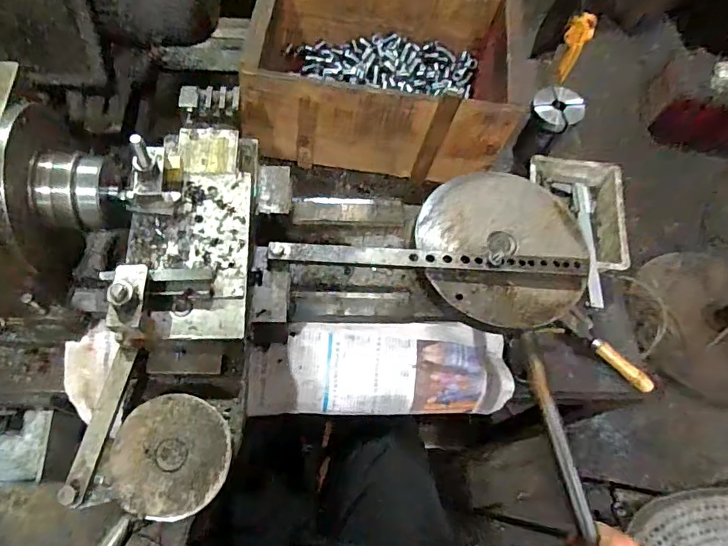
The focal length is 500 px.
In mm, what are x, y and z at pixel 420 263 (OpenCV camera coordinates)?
(55, -9, 530)

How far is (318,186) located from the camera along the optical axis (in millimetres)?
743

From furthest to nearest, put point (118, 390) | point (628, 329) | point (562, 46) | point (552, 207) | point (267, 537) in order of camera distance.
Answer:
1. point (628, 329)
2. point (562, 46)
3. point (552, 207)
4. point (267, 537)
5. point (118, 390)

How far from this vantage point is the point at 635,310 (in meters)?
1.448

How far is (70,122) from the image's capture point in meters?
0.634

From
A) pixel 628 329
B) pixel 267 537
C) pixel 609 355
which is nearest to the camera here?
pixel 267 537

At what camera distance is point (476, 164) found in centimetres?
71.6

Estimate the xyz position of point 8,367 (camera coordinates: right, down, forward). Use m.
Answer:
(-0.449, 0.119, 0.572)

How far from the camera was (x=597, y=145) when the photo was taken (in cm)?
194.0

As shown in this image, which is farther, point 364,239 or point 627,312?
point 627,312

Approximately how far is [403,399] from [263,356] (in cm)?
17.8

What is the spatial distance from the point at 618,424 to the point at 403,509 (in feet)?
3.656

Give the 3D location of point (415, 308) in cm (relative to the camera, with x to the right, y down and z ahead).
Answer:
(5.4, 4.1, 55.8)

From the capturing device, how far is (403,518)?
0.574 meters

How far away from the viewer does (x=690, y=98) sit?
1.767m

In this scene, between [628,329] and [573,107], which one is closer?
[573,107]

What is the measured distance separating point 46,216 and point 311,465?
483 millimetres

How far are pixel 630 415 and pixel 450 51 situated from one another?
1166 millimetres

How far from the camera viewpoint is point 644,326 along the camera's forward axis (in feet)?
4.718

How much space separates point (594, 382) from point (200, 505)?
508 mm

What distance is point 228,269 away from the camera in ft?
1.466

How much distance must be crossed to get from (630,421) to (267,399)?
125.5cm

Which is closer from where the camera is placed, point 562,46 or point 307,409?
point 307,409
